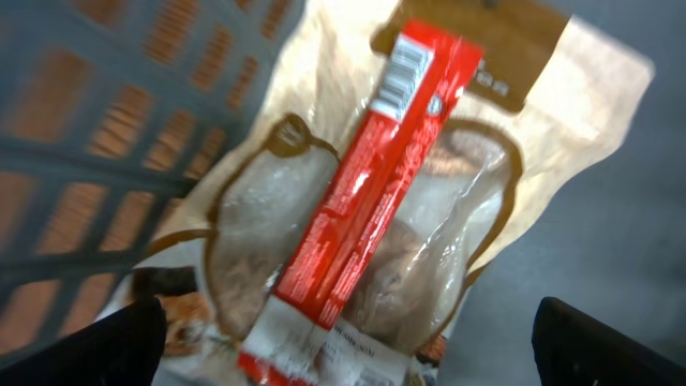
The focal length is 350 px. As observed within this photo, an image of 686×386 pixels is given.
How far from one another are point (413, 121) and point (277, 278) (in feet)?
0.28

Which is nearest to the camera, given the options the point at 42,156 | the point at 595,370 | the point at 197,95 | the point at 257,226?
the point at 595,370

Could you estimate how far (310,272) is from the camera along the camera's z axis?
0.14m

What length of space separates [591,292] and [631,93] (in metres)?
0.09

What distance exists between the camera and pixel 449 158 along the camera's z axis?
14.1 centimetres

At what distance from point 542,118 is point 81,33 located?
163 mm

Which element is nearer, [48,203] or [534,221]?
[48,203]

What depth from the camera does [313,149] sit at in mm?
162

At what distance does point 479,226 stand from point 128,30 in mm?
145

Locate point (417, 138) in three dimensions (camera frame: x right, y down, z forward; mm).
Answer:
(28, -21, 135)

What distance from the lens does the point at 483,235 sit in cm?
15.1

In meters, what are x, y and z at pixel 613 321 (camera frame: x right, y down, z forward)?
(0.119, 0.056, 0.152)

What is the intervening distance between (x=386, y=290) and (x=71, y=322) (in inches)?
4.80

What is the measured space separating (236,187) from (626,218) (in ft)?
0.58

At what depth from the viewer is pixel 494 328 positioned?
0.16 m

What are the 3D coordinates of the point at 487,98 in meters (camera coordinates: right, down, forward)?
(0.059, -0.039, 0.142)

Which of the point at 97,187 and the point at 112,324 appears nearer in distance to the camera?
the point at 112,324

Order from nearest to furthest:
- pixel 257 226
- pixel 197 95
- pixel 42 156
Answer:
pixel 42 156 < pixel 197 95 < pixel 257 226

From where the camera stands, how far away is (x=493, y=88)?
143 mm

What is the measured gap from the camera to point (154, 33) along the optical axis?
0.11 m

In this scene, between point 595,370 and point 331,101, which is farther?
point 331,101

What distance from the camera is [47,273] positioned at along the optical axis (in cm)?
11.5

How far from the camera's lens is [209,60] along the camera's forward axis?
13.6 centimetres
